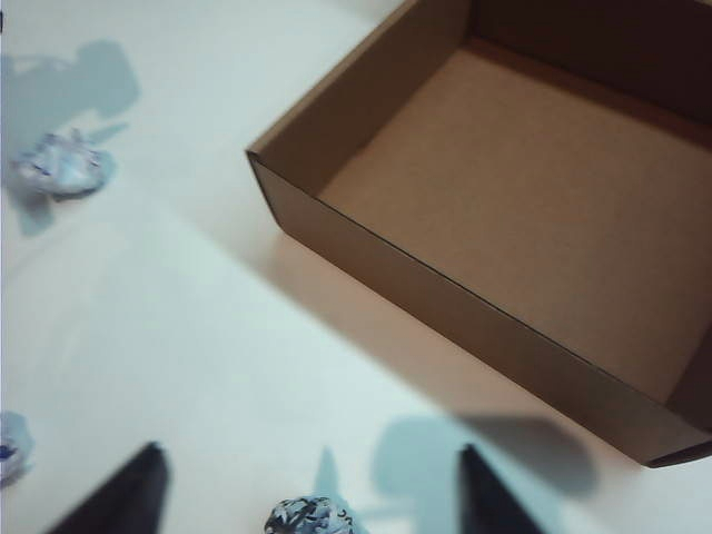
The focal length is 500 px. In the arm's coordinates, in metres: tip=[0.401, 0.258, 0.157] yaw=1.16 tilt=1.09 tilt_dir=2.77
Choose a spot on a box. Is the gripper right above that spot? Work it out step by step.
Box: at (445, 300)
Going straight down, the gripper lands at: (362, 519)
Offset right in the picture: about 0.034 m
Offset up in the picture: about 0.074 m
Picture right, in the arm's axes = (cos(yaw), sin(yaw)) = (cos(1.16), sin(1.16)) = (0.399, 0.917)
Picture up, in the arm's axes = (-sin(yaw), cos(yaw)) = (-0.917, 0.399)
Move = offset right * picture right + offset up * picture up = 0.034 * (0.399, 0.917) + 0.074 * (-0.917, 0.399) = (-0.054, 0.061) m
Goal = tip + move = (0.401, 0.258) + (-0.054, 0.061) = (0.347, 0.319) m
Distance to move = sqrt((-0.054)^2 + 0.061^2) = 0.081 m
Lined up (within 0.02 m)? 0.081 >= 0.02, so no
